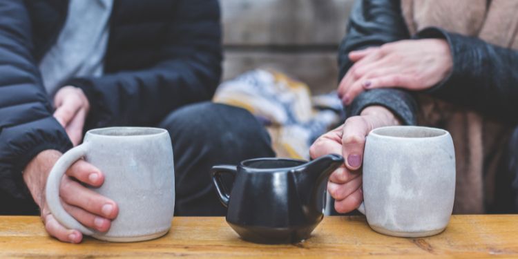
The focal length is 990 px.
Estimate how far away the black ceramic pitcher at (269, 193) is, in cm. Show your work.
Edge pixels: (211, 169), (343, 161)
Real span ≈ 12.1 cm
Span in the image = sqrt((343 - 211)^2 + (169 - 161)^2) = 132 px
Depth = focal length * real span / span in the image = 990 * 12.1 / 132 = 90.8 cm
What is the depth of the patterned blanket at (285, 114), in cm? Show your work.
Edge pixels: (219, 85), (308, 159)
Real span ≈ 27.2 cm
Span in the image = sqrt((308 - 219)^2 + (159 - 85)^2) = 116 px
Depth = focal length * real span / span in the image = 990 * 27.2 / 116 = 232.1 cm
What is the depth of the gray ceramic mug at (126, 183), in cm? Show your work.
Edge pixels: (45, 186), (175, 186)
Real span ≈ 12.1 cm
Span in the image = 175 - 45 = 130 px
Depth = focal length * real span / span in the image = 990 * 12.1 / 130 = 92.1 cm
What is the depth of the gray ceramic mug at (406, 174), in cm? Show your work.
Edge pixels: (406, 125), (406, 237)
Real span ≈ 10.6 cm
Span in the image = 237 - 125 = 112 px
Depth = focal length * real span / span in the image = 990 * 10.6 / 112 = 93.7 cm
